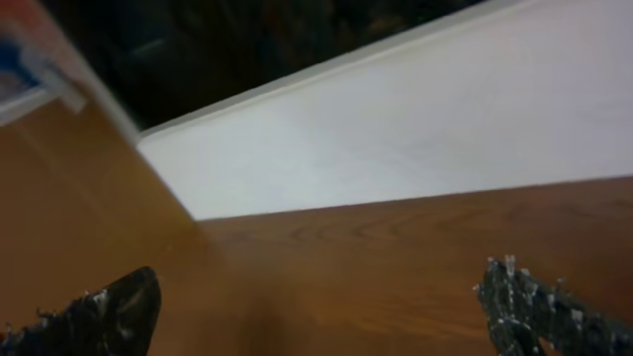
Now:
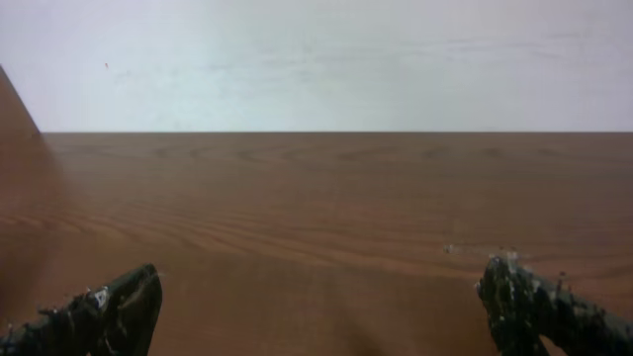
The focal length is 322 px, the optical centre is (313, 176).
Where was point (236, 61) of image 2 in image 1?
[334, 160]
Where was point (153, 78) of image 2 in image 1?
[273, 178]
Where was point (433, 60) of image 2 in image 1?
[498, 138]
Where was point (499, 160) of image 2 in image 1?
[575, 218]
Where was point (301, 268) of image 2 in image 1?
[433, 341]
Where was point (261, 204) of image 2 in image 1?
[387, 283]
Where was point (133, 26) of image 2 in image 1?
[253, 148]
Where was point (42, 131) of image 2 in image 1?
[196, 219]
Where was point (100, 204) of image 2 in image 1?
[274, 291]
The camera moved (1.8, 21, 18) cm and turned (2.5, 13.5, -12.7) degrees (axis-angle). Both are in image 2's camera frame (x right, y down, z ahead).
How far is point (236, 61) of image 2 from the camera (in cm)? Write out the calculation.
Same point in image 1: (334, 160)
Lens distortion: small
With the camera's turn undone = (334, 160) rotated by (-2.5, -13.5, 12.7) degrees = (260, 170)
Disparity in y = 170 − 61 = 109 px
Pixels from centre = 170 − 176 = -6 px
Depth = (focal length × move down − pixels from centre × move ahead) ÷ disparity = (322 × 21 − (-6) × 18) ÷ 109 = (6762 − (-108)) ÷ 109 = 6870 ÷ 109 = 63.0 cm
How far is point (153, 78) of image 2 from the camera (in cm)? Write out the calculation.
Same point in image 1: (273, 178)
Lens distortion: small
With the camera's turn undone = (273, 178) rotated by (-2.5, -13.5, 12.7) degrees = (192, 174)
Disparity in y = 174 − 78 = 96 px
Pixels from centre = 174 − 176 = -2 px
Depth = (focal length × move down − pixels from centre × move ahead) ÷ disparity = (322 × 21 − (-2) × 18) ÷ 96 = (6762 − (-36)) ÷ 96 = 6798 ÷ 96 = 70.8 cm
